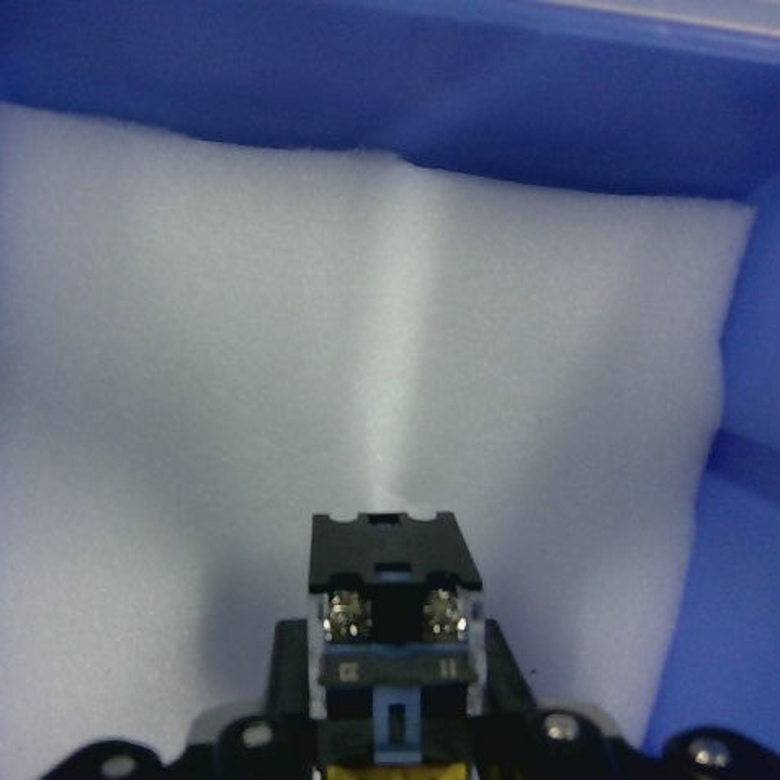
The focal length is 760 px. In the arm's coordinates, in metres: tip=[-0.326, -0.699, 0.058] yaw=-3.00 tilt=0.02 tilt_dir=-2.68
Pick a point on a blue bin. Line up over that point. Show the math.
Blue bin: at (543, 94)
Going straight down, the gripper lands at: (386, 666)
Error right in the image: about 0.033 m
Error up in the image: about 0.116 m
Image right, in the arm's axes = (cos(yaw), sin(yaw)) = (cos(-3.00), sin(-3.00)) = (-0.990, -0.141)
Image up, in the arm's axes = (-sin(yaw), cos(yaw)) = (0.141, -0.990)
Move = error right * image right + error up * image up = 0.033 * (-0.990, -0.141) + 0.116 * (0.141, -0.990) = (-0.016, -0.119) m
Goal = tip + move = (-0.326, -0.699) + (-0.016, -0.119) = (-0.342, -0.818) m
Length of the move = sqrt((-0.016)^2 + (-0.119)^2) = 0.120 m
Lined up before moving (within 0.02 m)? 0.120 >= 0.02, so no
